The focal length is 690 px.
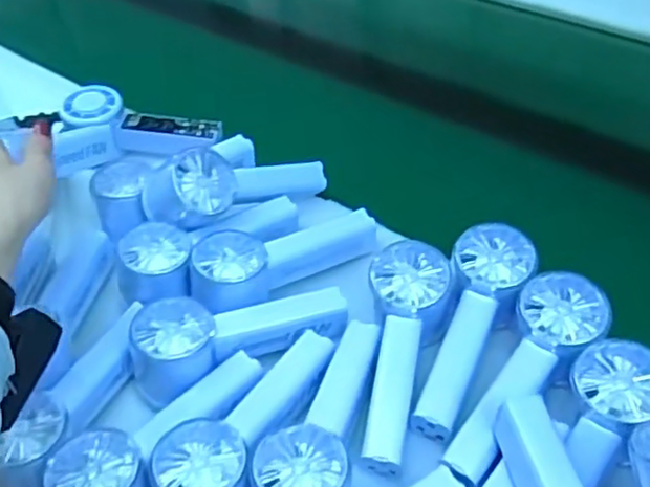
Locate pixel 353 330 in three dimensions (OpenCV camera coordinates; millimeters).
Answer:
(19, 59, 474)

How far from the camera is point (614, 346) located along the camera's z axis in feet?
1.396

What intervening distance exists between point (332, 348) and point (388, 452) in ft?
0.264

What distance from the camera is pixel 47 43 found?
4.902 feet

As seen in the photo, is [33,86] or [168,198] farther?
[33,86]

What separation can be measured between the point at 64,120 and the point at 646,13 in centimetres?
65.5

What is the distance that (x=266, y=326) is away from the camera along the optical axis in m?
0.480

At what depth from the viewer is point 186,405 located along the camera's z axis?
434 millimetres

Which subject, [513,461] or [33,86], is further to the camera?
[33,86]

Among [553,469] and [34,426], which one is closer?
[553,469]

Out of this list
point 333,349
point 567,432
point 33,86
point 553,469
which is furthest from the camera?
point 33,86

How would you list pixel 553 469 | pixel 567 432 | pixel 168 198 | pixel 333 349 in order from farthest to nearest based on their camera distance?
1. pixel 168 198
2. pixel 333 349
3. pixel 567 432
4. pixel 553 469

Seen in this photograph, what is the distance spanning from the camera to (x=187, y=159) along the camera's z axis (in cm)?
51.2

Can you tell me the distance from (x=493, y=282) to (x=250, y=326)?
16.9 centimetres

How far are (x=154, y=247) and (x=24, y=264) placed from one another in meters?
0.113

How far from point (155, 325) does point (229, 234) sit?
0.295 feet

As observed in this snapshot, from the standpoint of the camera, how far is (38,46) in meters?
1.490

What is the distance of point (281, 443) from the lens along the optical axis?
399 millimetres

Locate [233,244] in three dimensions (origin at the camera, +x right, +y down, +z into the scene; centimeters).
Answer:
(-6.8, 0.1, 50.5)

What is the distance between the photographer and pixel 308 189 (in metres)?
0.592

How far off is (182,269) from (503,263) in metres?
0.227

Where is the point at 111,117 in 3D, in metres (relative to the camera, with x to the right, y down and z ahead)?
(-0.198, -0.116, 0.622)

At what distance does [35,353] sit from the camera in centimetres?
39.1
